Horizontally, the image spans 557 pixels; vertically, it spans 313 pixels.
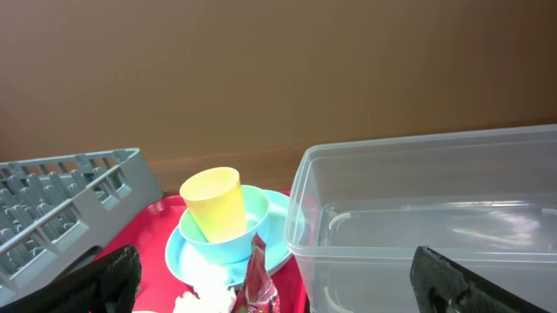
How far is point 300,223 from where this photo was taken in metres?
0.25

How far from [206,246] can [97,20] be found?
1.800 feet

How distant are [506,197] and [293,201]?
0.27 metres

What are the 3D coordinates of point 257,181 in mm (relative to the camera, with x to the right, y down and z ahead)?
(-35, 48, 524)

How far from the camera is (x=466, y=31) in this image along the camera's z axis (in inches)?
19.19

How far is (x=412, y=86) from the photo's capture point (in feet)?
1.78

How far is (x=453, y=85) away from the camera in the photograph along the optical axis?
1.742 ft

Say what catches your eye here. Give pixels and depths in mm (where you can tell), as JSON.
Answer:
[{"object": "wrapper", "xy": [259, 278]}, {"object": "cup", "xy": [213, 204], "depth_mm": 321}, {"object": "tub wall", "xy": [418, 216], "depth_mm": 355}]

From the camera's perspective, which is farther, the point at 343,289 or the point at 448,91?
the point at 448,91

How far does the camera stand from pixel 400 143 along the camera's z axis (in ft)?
1.09

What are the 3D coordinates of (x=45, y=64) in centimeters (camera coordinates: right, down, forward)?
(-53.2, -21.0, 64.7)

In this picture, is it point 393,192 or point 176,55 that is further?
point 176,55

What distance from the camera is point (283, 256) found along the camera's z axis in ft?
1.07

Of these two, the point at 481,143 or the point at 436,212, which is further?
the point at 436,212

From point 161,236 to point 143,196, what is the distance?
0.320ft

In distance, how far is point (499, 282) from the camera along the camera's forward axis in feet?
0.61

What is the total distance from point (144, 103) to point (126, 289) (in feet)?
2.10

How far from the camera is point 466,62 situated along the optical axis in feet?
1.67
